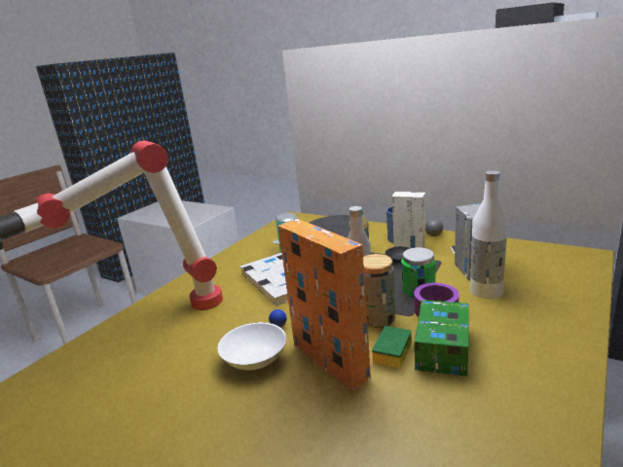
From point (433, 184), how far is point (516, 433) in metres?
0.971

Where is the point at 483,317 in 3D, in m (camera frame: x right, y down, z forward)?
(0.385, 0.189, 1.031)

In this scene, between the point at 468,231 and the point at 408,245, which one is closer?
the point at 468,231

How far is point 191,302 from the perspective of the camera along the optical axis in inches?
46.76

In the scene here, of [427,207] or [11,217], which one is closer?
[11,217]

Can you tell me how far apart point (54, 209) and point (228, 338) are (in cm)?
46.6

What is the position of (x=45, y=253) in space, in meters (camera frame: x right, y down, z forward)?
(-1.347, 0.101, 2.327)

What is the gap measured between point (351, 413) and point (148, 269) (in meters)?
2.100

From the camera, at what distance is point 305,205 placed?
74.76 inches

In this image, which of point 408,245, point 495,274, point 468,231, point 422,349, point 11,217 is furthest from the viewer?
point 408,245

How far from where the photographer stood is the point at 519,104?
1.338m

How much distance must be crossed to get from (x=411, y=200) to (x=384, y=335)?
0.497 m

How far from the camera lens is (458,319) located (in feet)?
3.013

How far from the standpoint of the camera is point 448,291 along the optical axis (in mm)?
1072

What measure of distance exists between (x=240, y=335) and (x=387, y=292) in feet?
1.102

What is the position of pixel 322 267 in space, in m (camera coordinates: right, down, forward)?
(0.020, 0.059, 0.808)

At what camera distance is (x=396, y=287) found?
1189 millimetres

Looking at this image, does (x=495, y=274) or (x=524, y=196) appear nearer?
(x=495, y=274)

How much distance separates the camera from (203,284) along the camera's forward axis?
1.171 meters

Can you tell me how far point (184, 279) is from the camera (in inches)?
53.42

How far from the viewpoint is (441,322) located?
0.915 meters

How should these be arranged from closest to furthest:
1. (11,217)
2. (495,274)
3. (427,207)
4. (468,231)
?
1. (11,217)
2. (495,274)
3. (468,231)
4. (427,207)

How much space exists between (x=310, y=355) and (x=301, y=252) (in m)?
0.242
